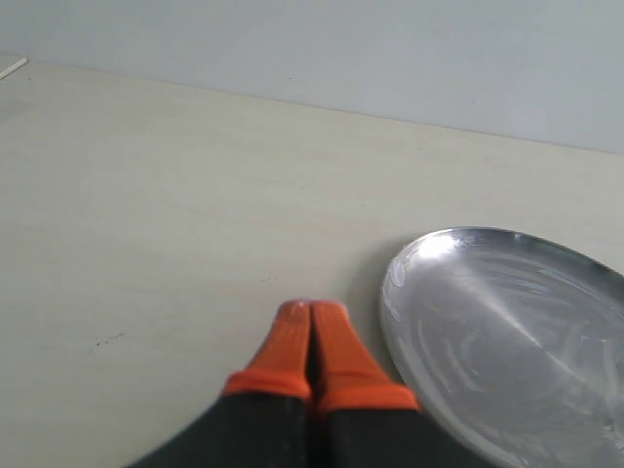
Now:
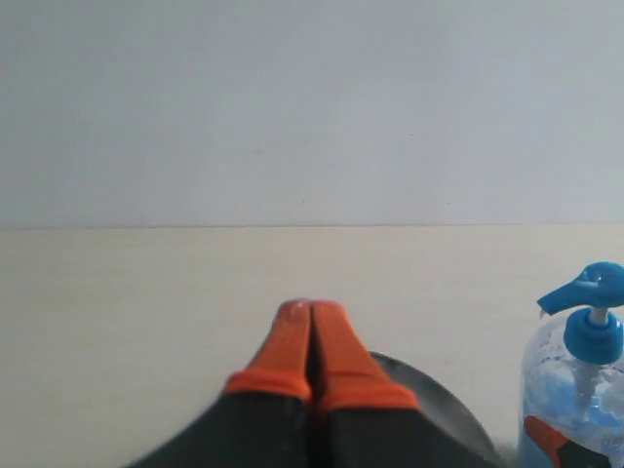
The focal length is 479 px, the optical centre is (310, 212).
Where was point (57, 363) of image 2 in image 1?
[217, 186]
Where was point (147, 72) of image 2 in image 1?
out of view
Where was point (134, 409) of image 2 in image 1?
[288, 238]
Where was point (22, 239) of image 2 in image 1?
[191, 92]
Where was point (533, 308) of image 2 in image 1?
out of view
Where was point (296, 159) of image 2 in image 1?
[478, 45]
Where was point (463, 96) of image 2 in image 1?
out of view
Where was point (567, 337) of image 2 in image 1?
out of view
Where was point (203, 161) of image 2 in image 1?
[375, 33]
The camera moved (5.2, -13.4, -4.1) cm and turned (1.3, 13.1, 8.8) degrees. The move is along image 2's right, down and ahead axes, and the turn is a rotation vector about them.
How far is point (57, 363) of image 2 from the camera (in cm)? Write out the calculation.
Same point in image 1: (217, 186)
Lens distortion: small
Without the rotation = (217, 186) rotated by (-1.3, -13.1, -8.8) degrees = (94, 220)
Disparity in y = 220 - 363 = -143 px
Pixels from centre = 220 - 212 = 8 px
Depth = (focal length * move down - pixels from centre * move ahead) / disparity = (479 * (-13.4) - 8 * (-4.1)) / (-143) = (-6418.6 - (-32.8)) / (-143) = -6385.8 / (-143) = 44.7 cm
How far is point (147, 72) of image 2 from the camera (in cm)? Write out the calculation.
Same point in image 1: out of view, so can't triangulate
Depth ~ 54.4 cm
